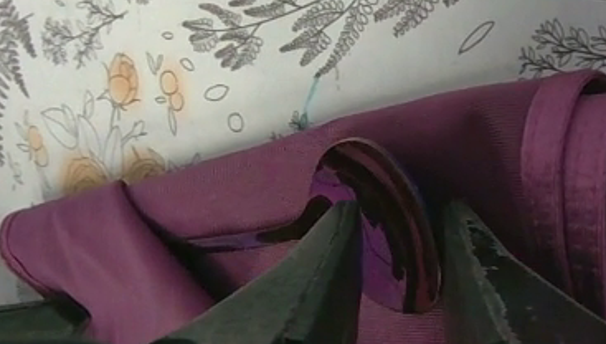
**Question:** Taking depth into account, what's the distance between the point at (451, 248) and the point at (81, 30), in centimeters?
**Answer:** 18.1cm

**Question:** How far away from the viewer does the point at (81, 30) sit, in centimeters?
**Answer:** 26.0cm

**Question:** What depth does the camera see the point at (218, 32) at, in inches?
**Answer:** 8.2in

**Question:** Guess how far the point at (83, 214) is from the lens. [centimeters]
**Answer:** 24.6cm

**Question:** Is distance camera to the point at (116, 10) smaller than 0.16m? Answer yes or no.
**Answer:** no

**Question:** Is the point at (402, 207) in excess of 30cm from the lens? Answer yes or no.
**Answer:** no

